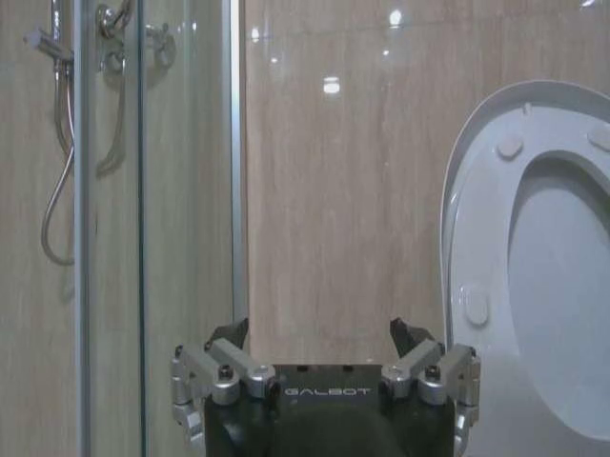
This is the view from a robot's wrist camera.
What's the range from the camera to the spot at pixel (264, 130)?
about 0.770 m

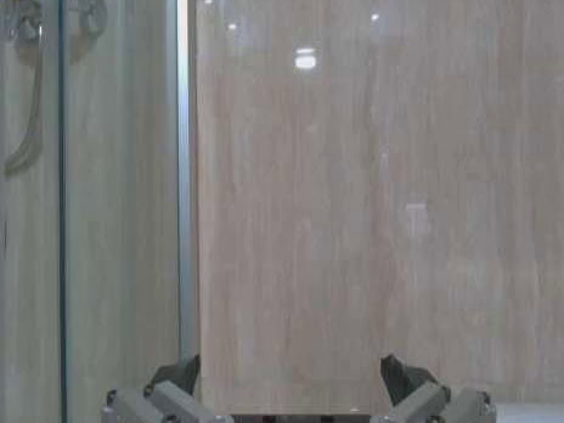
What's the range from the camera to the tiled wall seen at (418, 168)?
about 0.764 m

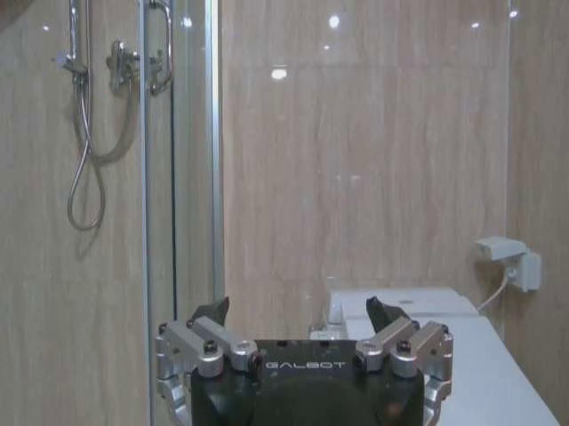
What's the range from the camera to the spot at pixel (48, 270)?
about 0.906 m

